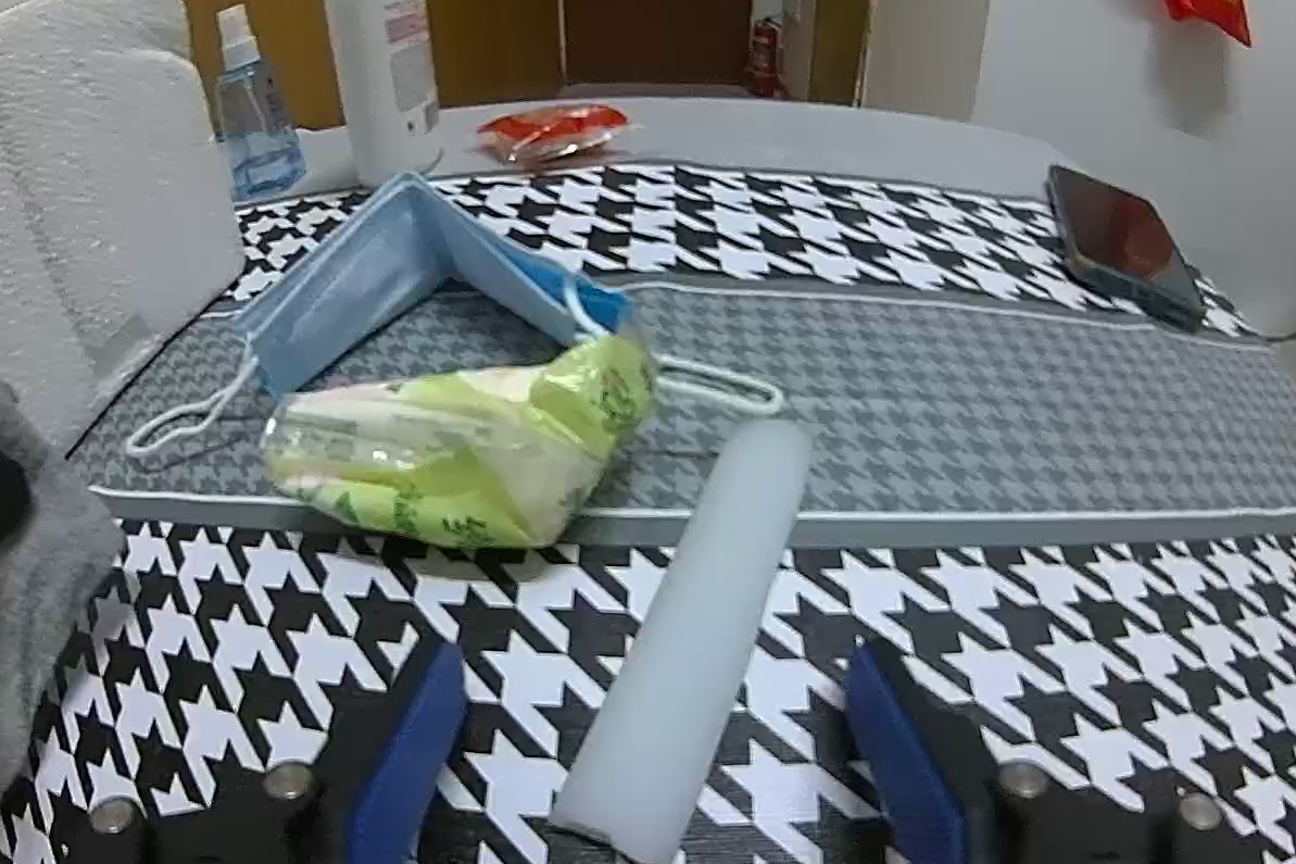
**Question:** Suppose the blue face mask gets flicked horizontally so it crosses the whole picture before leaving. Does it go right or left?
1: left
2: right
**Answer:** 2

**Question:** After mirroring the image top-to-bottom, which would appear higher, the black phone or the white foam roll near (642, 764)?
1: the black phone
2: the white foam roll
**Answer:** 2

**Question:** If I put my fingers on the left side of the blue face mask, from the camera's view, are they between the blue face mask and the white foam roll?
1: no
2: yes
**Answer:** 1

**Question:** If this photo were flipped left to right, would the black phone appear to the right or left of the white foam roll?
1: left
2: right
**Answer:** 1

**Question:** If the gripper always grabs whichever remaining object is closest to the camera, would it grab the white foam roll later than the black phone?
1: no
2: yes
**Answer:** 1

